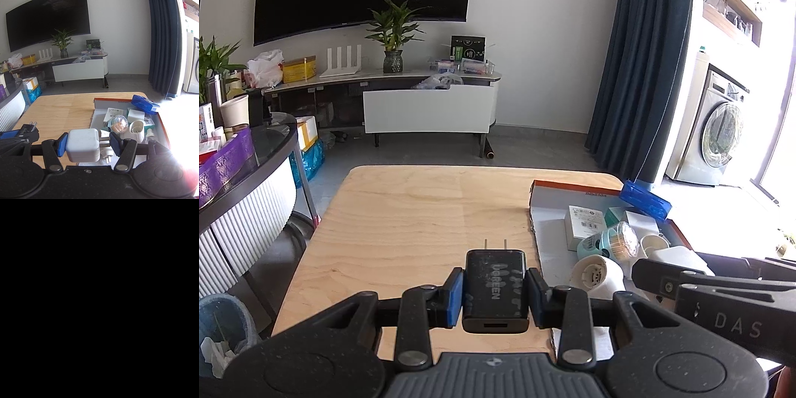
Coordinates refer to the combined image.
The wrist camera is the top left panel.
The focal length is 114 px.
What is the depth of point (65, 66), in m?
1.217
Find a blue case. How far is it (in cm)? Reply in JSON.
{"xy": [145, 104], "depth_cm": 30.5}
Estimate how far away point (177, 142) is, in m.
0.642
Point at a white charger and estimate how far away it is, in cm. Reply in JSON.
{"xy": [82, 144], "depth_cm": 10.6}
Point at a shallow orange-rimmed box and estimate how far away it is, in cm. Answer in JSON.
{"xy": [98, 114], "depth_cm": 40.6}
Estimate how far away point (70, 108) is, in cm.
46.2
